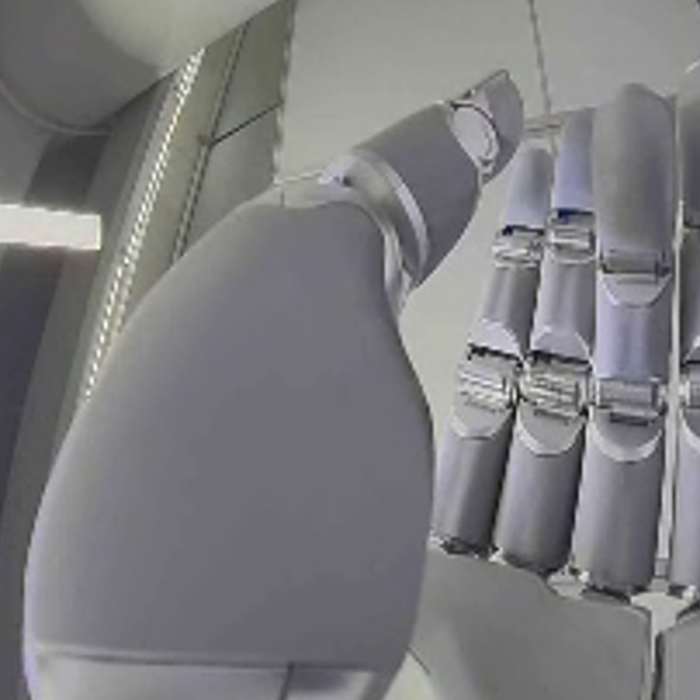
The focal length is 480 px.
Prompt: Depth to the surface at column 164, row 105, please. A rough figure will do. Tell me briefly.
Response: 1.7 m.

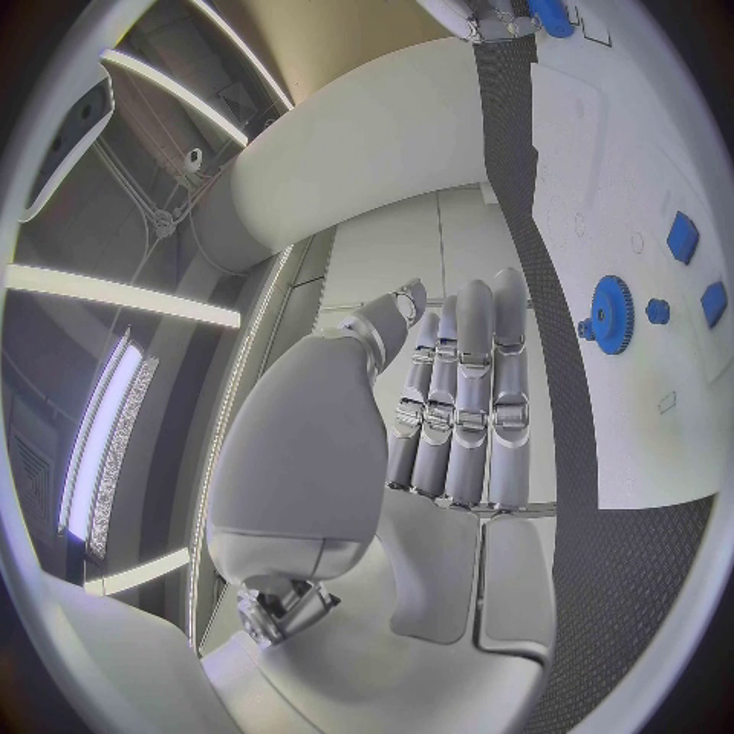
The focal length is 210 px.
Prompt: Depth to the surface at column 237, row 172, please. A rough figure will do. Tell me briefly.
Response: 1.1 m.

